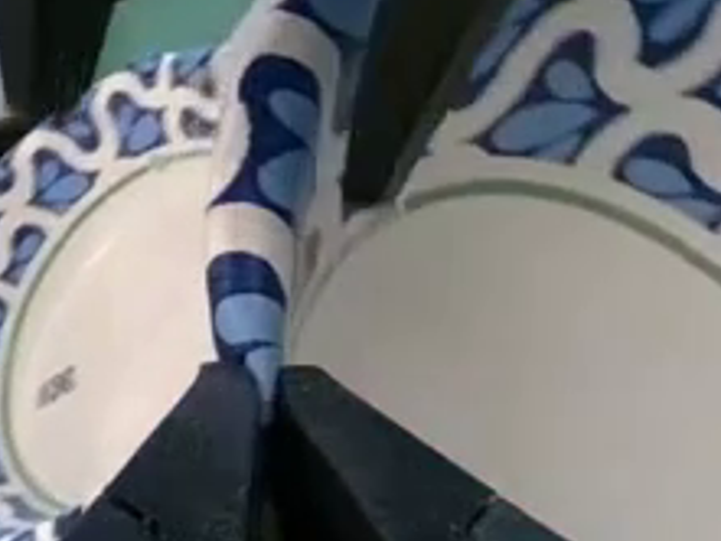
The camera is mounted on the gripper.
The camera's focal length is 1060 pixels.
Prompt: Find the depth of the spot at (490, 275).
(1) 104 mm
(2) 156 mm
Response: 2

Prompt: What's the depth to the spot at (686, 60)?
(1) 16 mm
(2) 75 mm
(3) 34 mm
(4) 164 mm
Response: 4

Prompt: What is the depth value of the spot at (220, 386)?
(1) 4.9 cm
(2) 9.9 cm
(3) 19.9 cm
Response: 2

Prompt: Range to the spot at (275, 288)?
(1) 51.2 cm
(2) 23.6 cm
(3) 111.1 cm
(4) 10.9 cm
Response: 4

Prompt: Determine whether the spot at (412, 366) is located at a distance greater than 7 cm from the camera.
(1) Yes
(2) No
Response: 1

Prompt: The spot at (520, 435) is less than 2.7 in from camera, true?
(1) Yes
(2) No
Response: 2

